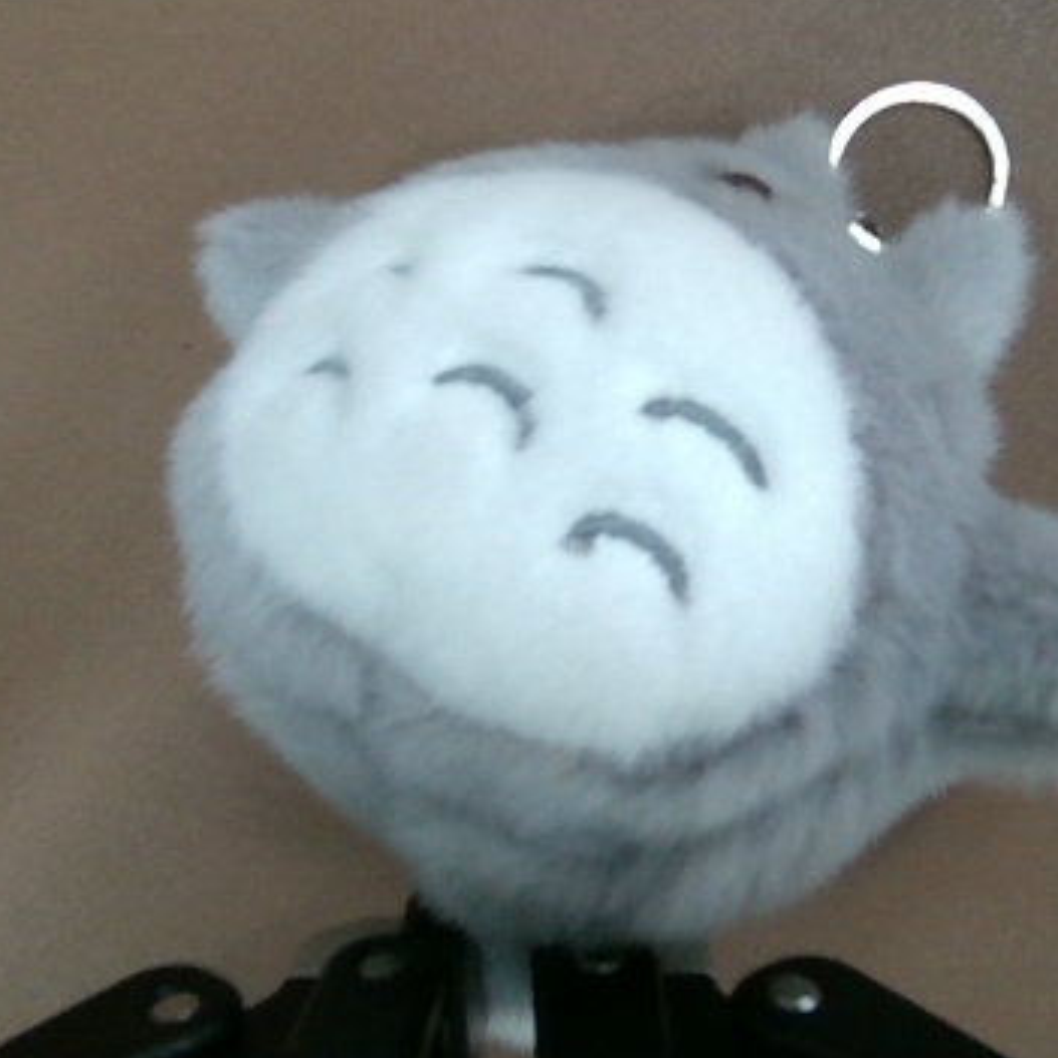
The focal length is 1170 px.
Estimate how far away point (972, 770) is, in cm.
13.0
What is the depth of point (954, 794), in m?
0.168
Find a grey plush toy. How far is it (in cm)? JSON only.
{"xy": [610, 565], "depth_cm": 10.7}
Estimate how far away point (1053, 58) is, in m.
0.161
